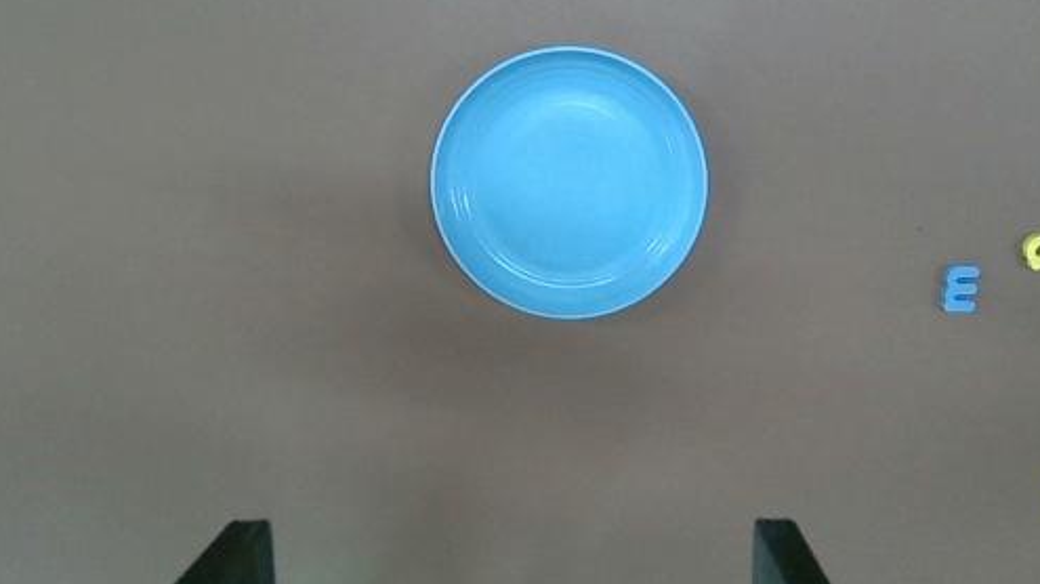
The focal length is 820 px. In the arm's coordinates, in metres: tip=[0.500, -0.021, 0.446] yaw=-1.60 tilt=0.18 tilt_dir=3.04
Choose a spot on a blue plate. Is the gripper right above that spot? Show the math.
Blue plate: pixel (568, 169)
Spot straight below the gripper: (560, 153)
Gap right in the image ≈ 0.005 m
Gap up in the image ≈ -0.011 m
Image right, in the arm's axes = (cos(yaw), sin(yaw)) = (cos(-1.60), sin(-1.60)) = (-0.029, -1.000)
Image up, in the arm's axes = (-sin(yaw), cos(yaw)) = (1.000, -0.029)
Move = gap right × image right + gap up × image up = 0.005 × (-0.029, -1.000) + (-0.011) × (1.000, -0.029) = (-0.011, -0.005) m
Goal = tip + move = (0.500, -0.021) + (-0.011, -0.005) = (0.489, -0.026) m
Distance to move = √((-0.011)² + (-0.005)²) = 0.012 m
Lined up (within 0.02 m)? 0.012 < 0.02, so yes
